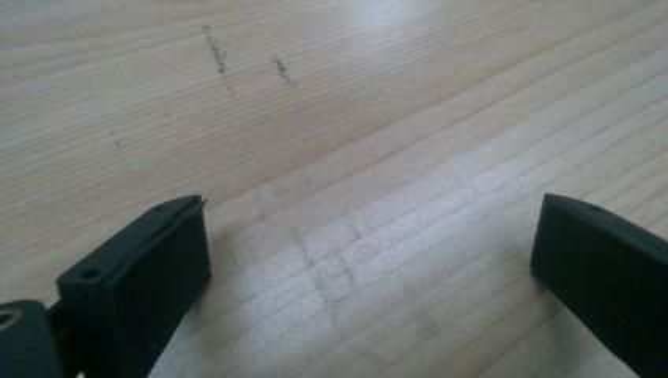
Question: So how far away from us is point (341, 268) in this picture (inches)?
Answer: about 3.8 in

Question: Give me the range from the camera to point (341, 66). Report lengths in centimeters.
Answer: about 13.1 cm

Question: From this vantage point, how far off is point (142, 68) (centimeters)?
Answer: about 13.1 cm

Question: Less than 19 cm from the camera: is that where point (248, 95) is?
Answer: yes

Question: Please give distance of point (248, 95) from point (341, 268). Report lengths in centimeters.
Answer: about 7.2 cm

